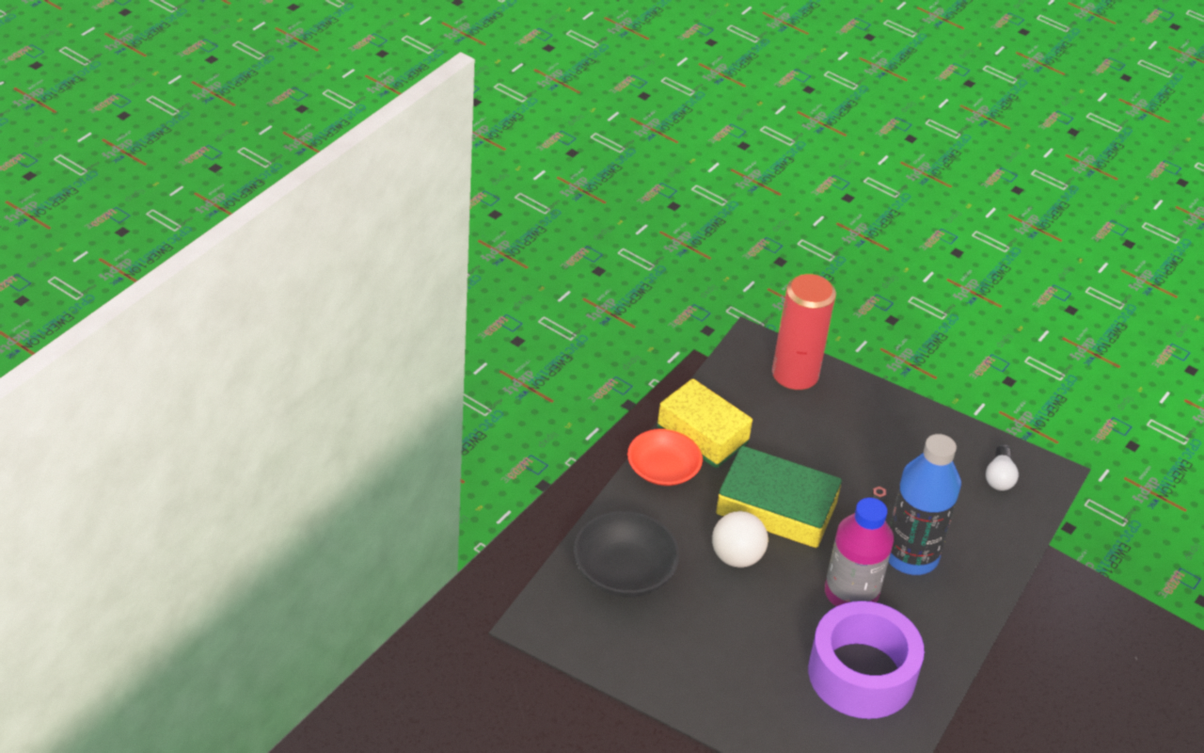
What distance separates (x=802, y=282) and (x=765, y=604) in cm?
36.8

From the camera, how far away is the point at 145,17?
3997mm

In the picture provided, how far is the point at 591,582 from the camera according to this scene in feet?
6.782

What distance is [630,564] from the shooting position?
2119 mm

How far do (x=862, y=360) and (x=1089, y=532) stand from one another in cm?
48.5

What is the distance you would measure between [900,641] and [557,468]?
1266 mm

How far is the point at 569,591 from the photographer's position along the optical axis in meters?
2.093

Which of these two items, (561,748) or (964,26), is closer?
(561,748)

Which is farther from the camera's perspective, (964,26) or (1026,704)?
(964,26)

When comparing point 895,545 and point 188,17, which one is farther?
point 188,17

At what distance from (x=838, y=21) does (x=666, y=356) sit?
1.052 metres

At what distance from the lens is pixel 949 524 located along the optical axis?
83.17 inches

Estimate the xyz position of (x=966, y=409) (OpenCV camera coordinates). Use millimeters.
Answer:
(598, 55, 3396)

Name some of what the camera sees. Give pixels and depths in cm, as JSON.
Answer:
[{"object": "sponge", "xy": [705, 422], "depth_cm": 222.0}]

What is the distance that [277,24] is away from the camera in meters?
4.010

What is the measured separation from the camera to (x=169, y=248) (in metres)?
3.538

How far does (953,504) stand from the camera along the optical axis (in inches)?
81.91

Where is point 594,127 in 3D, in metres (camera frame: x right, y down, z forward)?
(-0.013, -0.463, 3.854)
